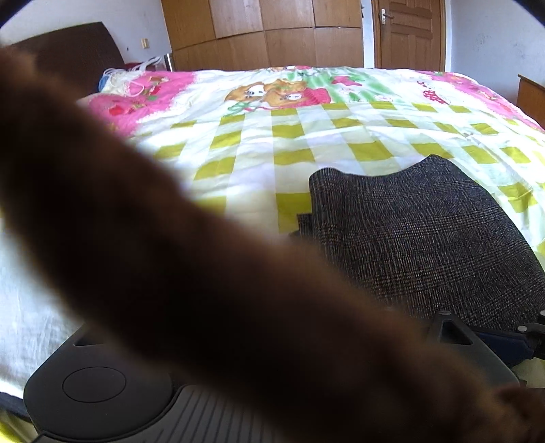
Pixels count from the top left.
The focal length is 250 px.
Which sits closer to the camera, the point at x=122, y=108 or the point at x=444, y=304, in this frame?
point at x=444, y=304
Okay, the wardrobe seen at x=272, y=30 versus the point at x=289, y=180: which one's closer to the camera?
point at x=289, y=180
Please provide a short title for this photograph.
Dark Cushion-Like Object on Patterned Fabric
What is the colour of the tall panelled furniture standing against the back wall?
The tall panelled furniture is brown.
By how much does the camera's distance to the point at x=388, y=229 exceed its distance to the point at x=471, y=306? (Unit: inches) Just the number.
2
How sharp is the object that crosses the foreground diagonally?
Heavily blurred and out of focus
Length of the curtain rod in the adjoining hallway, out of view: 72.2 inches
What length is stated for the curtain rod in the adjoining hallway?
72.2 inches
